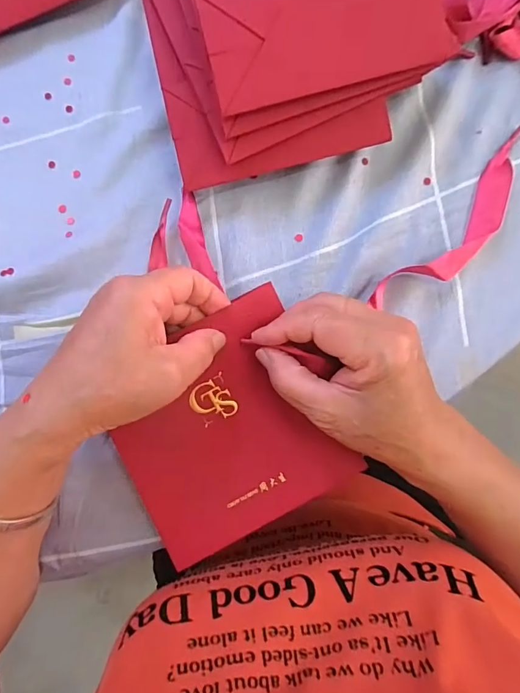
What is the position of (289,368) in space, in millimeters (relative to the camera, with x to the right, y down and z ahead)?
(15, 12, 246)

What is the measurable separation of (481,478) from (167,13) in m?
0.347

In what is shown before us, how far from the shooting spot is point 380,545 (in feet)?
0.887

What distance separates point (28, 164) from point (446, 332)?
1.058 ft

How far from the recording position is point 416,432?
0.765 feet

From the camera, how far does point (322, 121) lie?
0.900 feet

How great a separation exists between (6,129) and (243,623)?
37.1 centimetres

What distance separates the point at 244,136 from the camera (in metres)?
0.265

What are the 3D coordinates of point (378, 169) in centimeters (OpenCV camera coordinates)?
(8.1, -12.4, 30.2)

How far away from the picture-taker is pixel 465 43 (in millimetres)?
313

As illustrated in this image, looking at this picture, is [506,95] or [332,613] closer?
[332,613]

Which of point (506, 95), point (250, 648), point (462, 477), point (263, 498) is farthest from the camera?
point (506, 95)

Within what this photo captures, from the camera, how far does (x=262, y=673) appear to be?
217mm

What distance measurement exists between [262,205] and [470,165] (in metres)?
0.148

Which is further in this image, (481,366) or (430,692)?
(481,366)

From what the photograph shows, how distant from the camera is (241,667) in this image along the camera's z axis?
0.713 feet

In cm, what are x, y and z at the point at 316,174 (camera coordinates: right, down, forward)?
(3.9, -12.2, 30.3)

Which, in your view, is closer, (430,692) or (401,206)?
(430,692)

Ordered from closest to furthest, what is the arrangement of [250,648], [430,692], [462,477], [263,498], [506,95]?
[430,692] < [250,648] < [462,477] < [263,498] < [506,95]

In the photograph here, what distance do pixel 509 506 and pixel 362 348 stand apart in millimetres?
136

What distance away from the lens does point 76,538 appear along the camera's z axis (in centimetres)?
28.0

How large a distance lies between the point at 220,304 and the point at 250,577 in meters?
0.167

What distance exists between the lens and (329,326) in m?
0.227
